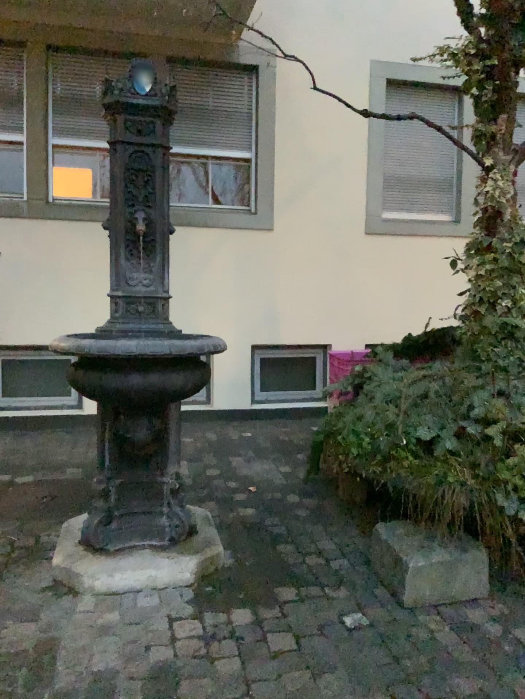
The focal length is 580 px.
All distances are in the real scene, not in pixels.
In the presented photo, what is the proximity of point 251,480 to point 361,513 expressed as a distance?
773 mm

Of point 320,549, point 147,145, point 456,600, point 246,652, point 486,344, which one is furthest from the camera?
point 486,344

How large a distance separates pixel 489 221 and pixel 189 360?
1.97 metres

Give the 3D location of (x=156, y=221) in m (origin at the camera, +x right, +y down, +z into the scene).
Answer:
(-0.45, -0.52, 2.50)

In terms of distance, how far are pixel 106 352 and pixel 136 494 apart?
835 mm

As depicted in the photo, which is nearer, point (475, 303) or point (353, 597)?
point (353, 597)

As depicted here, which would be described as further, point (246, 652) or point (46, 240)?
point (46, 240)

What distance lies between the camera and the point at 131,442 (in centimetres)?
227

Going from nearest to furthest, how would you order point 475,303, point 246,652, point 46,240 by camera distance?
point 246,652, point 475,303, point 46,240

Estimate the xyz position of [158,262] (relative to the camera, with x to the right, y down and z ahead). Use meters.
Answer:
(-0.45, -0.35, 2.55)

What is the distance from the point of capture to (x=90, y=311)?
484 cm

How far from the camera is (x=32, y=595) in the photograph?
2.27m

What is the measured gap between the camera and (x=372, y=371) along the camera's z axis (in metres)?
3.30

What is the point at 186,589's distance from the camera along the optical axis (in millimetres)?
2326

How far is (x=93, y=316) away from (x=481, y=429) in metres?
3.38

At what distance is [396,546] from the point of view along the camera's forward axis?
238 cm

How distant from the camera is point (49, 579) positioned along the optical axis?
2.38 metres

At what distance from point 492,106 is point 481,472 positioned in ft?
6.22

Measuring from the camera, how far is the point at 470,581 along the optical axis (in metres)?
2.33

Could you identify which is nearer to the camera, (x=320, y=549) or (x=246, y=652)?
(x=246, y=652)

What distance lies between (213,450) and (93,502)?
1694 mm

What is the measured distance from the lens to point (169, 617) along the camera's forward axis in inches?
84.6

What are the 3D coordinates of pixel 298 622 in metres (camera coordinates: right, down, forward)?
(0.13, 1.03, 2.14)
